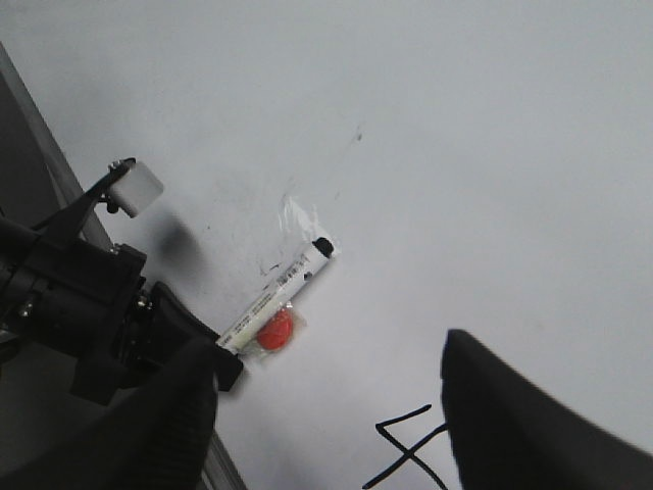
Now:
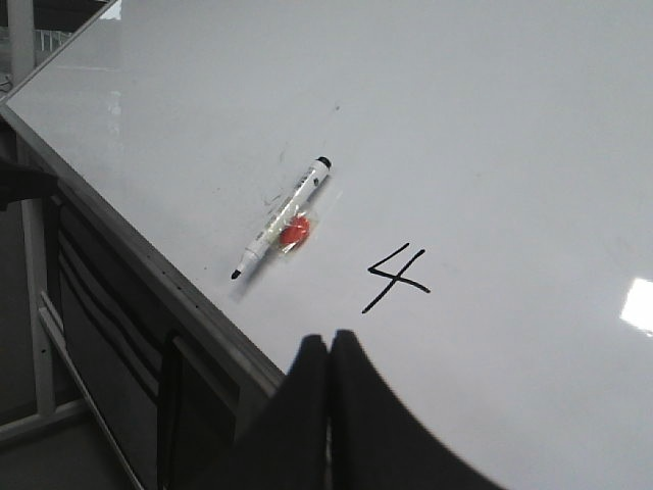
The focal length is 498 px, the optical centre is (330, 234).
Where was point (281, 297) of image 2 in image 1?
[270, 425]
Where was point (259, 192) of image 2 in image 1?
[254, 251]
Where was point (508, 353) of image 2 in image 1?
out of view
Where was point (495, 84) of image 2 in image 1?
[593, 165]
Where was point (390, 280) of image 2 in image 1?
[401, 453]
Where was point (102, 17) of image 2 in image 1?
out of view
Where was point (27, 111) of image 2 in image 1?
[4, 29]
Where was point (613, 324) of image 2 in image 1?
out of view
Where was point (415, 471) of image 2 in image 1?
on the gripper
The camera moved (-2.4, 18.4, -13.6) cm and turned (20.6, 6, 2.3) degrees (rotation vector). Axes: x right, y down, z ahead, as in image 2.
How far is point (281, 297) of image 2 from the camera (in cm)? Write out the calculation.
In image 1: (270, 425)
Lens distortion: small
With the camera's turn undone = (270, 425) rotated by (-20.6, -6, -2.3) degrees = (208, 688)
Disparity in y = 688 - 297 = 391 px
Pixels from centre = 688 - 234 = 454 px
Depth = (focal length · move down - pixels from centre · move ahead) / disparity = (498 · 18.4 - 454 · (-13.6)) / 391 = (9163.2 - (-6174.4)) / 391 = 15337.6 / 391 = 39.2 cm
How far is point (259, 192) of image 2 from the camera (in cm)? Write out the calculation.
In image 1: (254, 251)
Lens distortion: small
With the camera's turn undone = (254, 251) rotated by (-20.6, -6, -2.3) degrees = (195, 448)
Disparity in y = 448 - 192 = 256 px
Pixels from centre = 448 - 234 = 214 px
Depth = (focal length · move down - pixels from centre · move ahead) / disparity = (498 · 18.4 - 214 · (-13.6)) / 256 = (9163.2 - (-2910.4)) / 256 = 12073.6 / 256 = 47.2 cm
